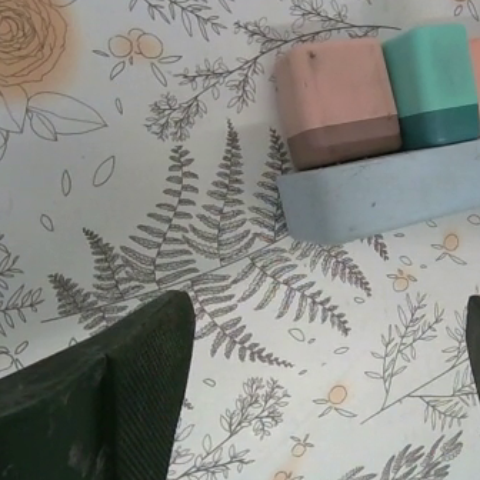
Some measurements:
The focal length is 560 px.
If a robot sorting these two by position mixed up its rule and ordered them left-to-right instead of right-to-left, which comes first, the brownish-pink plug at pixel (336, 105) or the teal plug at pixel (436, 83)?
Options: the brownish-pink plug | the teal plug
the brownish-pink plug

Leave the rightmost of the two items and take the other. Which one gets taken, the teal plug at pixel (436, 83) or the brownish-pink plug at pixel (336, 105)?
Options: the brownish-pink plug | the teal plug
the brownish-pink plug

